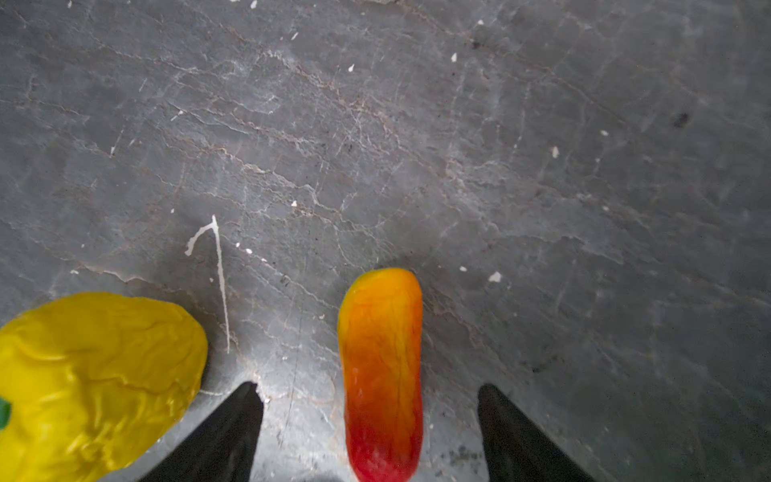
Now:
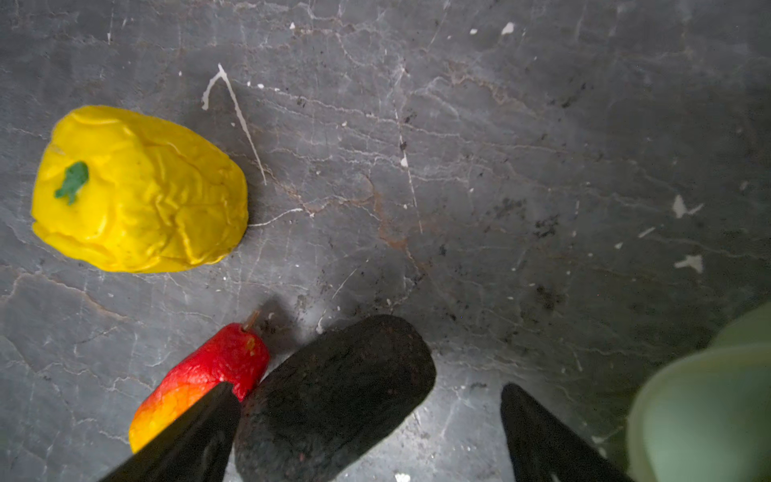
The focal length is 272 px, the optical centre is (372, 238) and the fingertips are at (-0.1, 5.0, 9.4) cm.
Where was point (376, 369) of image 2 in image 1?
out of view
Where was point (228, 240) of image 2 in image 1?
[166, 429]
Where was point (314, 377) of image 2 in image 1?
out of view
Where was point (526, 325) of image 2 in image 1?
out of view
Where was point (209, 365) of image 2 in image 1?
out of view
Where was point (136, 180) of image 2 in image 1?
[61, 437]
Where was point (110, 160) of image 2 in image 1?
[38, 411]
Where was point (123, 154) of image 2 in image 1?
[55, 406]
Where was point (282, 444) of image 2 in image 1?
out of view
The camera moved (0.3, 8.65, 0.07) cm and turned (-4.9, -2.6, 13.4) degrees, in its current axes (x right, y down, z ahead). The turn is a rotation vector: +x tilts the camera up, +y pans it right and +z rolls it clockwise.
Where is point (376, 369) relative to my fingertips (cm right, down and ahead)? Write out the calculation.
Match in image 1: out of view, so can't triangulate
Depth by eye ≈ 10.6 cm
Right of the camera ≈ 0.2 cm
Down from the camera ≈ 4.8 cm
Offset = (right, down, depth) - fingertips = (0.2, 4.8, 10.6) - (-0.1, 5.0, 9.4) = (0.3, -0.2, 1.2) cm
Between the fingers? maybe
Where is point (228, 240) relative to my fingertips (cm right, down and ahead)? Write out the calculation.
Match in image 1: (166, 429)
Lens distortion: small
With the camera's turn undone = (166, 429) rotated by (4.9, 2.6, -13.4) degrees = (238, 428)
Disparity in y = 428 - 240 = 188 px
Pixels from centre = 428 - 238 = 190 px
Depth = (focal length × move down - pixels from centre × move ahead) / disparity = (272 × 8.65 - 190 × 0.07) / 188 = (2352.8 - 13.3) / 188 = 2339.5 / 188 = 12.4 cm
Right of the camera = (x - centre x) × depth / focal length = (228 - 372) × 12.4 / 272 = -6.6 cm
Down from the camera = (y - centre y) × depth / focal length = (240 - 238) × 12.4 / 272 = 0.1 cm
Offset = (right, down, depth) - fingertips = (-6.6, 0.1, 12.4) - (-0.1, 5.0, 9.4) = (-6.5, -4.9, 3.0) cm
Between the fingers? no
